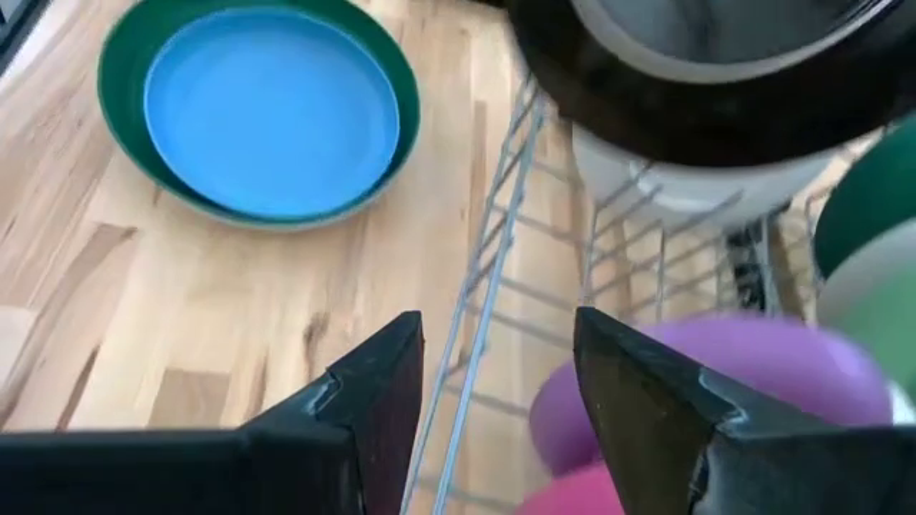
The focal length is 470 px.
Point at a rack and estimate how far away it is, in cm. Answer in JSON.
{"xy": [754, 273], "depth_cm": 50.5}
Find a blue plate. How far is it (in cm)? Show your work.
Position in the image: (272, 102)
Edges: (145, 113), (397, 113)
Size in the image = 397 − 145 = 252 px
Real size ≈ 20.6 cm
Distance from the camera = focal length × real size ÷ size in the image = 470 × 20.6 ÷ 252 = 38.4 cm
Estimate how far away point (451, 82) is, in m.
0.515
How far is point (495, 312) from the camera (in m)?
0.419
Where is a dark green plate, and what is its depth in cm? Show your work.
Position in the image: (148, 40)
Edges: (105, 114), (418, 114)
Size in the image = 418 − 105 = 313 px
Real size ≈ 24.6 cm
Distance from the camera = focal length × real size ÷ size in the image = 470 × 24.6 ÷ 313 = 36.9 cm
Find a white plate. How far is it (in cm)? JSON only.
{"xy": [889, 251], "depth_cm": 34.5}
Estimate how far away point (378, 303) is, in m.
0.391
